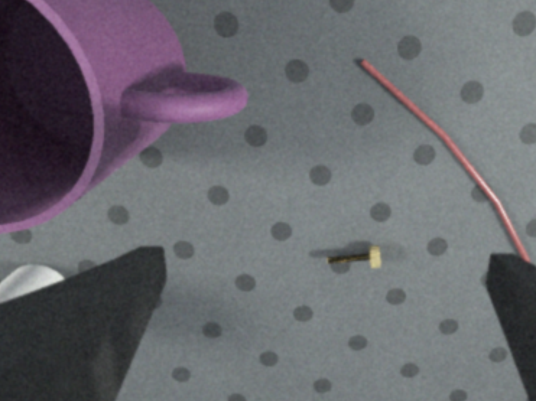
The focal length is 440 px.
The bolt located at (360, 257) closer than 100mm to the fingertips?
no

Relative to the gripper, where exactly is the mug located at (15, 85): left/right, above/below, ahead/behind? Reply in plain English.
The gripper-frame move from the fingertips to the mug located at (15, 85) is 150mm left, 24mm up and 118mm forward.

